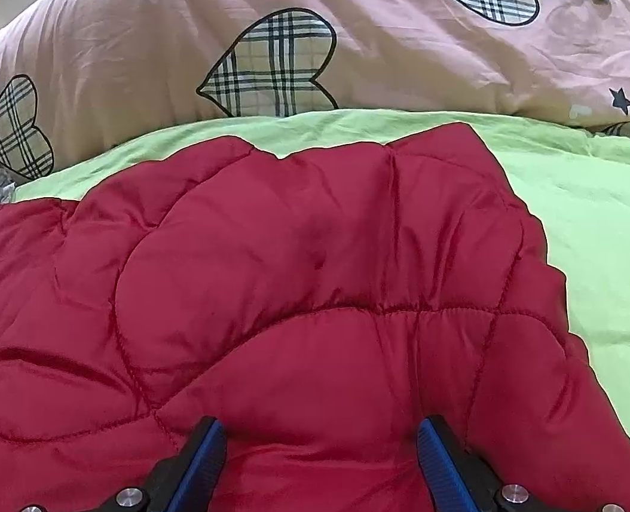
Given the spot at pixel <293, 49> and the spot at pixel <389, 401>, return the one closer to the camera.
Answer: I'd say the spot at pixel <389, 401>.
How do the spot at pixel <49, 236> and the spot at pixel <266, 388> compare, which is closer to the camera?
Answer: the spot at pixel <266, 388>
What is the true 3D distance from the spot at pixel <370, 182> to the spot at pixel <389, 401>? (Unit: cm)
Answer: It's about 10 cm.
I'd like the distance from the camera to the spot at pixel <58, 248>. (Unit: cm)
Answer: About 19 cm from the camera.
Would you say the spot at pixel <370, 182> is behind the spot at pixel <263, 416>, depth-wise, from the camera's view? Yes or no?
Answer: yes
